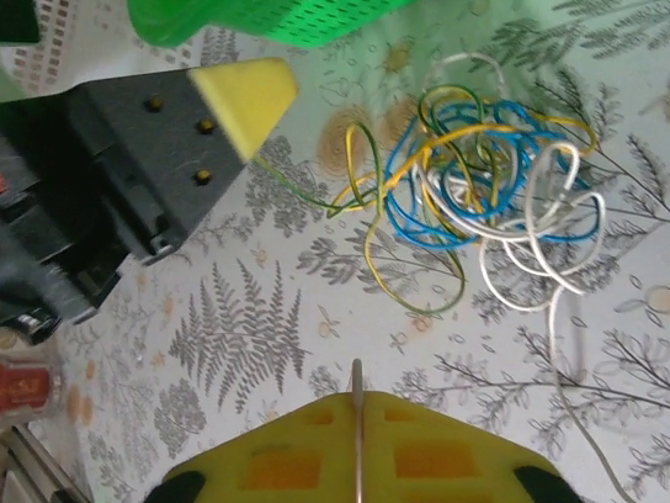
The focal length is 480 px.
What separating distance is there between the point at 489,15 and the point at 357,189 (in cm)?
10.2

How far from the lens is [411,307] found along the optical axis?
0.736 feet

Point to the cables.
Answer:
(483, 199)

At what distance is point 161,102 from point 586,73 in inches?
6.11

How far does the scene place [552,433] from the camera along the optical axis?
174 millimetres

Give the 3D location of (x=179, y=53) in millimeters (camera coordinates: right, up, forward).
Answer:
(-119, 151, 365)

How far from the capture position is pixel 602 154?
0.171 m

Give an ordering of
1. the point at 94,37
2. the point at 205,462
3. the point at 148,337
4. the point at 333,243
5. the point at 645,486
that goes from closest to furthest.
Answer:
the point at 205,462
the point at 645,486
the point at 333,243
the point at 94,37
the point at 148,337

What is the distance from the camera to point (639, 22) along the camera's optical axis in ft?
0.544

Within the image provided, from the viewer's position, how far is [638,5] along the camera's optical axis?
0.167 meters

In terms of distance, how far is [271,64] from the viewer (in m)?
0.170

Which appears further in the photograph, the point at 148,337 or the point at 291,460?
the point at 148,337

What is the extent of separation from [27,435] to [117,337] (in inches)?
10.86

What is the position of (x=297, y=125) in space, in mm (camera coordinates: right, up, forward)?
(-23, 79, 300)

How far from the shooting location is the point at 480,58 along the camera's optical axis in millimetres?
209

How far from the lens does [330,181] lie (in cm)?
27.2

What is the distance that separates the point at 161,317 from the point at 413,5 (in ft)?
0.979
